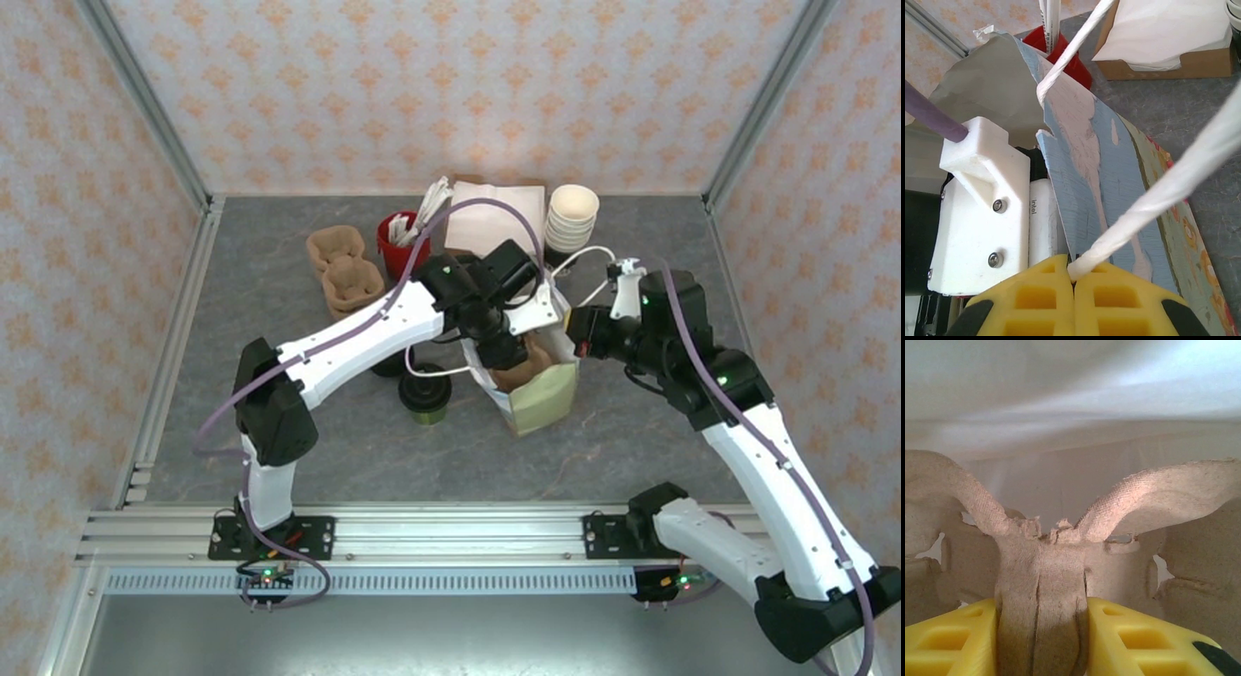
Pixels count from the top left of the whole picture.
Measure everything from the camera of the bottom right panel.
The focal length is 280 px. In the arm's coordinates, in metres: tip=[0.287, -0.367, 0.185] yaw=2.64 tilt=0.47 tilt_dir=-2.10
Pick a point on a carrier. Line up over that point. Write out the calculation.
Carrier: pixel (909, 543)
Spot straight below the gripper: (1042, 610)
Error right in the image: about -0.060 m
Error up in the image: about 0.021 m
Image right, in the arm's axes = (cos(yaw), sin(yaw)) = (cos(2.64), sin(2.64)) = (-0.877, 0.481)
Image up, in the arm's axes = (-sin(yaw), cos(yaw)) = (-0.481, -0.877)
Move = error right * image right + error up * image up = -0.060 * (-0.877, 0.481) + 0.021 * (-0.481, -0.877) = (0.043, -0.047) m
Goal = tip + move = (0.287, -0.367) + (0.043, -0.047) = (0.330, -0.414) m
Distance to move = sqrt(0.043^2 + (-0.047)^2) = 0.064 m
Lined up before moving (within 0.02 m)? 0.064 >= 0.02, so no
